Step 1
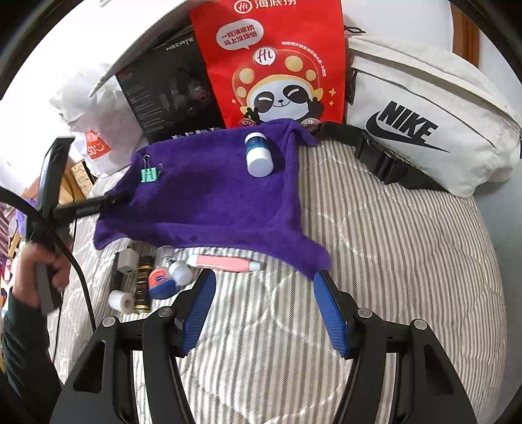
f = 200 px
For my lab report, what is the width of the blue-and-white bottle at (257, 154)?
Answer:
about 3.6cm
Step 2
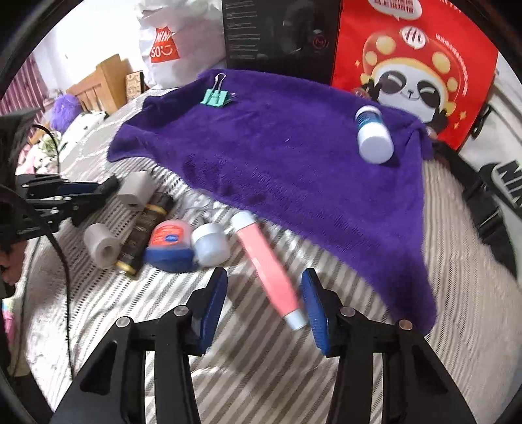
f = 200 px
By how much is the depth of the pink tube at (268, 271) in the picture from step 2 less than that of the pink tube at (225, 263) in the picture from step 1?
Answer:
9.1cm
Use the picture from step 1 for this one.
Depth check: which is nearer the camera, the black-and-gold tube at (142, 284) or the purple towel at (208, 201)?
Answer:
the black-and-gold tube
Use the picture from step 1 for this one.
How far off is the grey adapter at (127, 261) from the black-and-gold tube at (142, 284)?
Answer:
about 4.1cm
